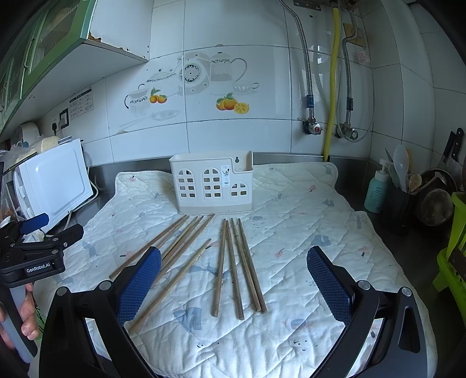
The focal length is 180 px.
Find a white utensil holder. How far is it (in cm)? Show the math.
Position in the image: (211, 183)
Endpoints: (174, 184), (252, 180)
Apparent span = √((252 - 174)² + (184 - 180)²) = 78 px
True span ≈ 18.7 cm
Distance = focal length × true span / apparent span = 180 × 18.7 / 78 = 43.2 cm
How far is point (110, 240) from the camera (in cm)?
34.4
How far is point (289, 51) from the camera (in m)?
0.396
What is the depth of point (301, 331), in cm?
17.0
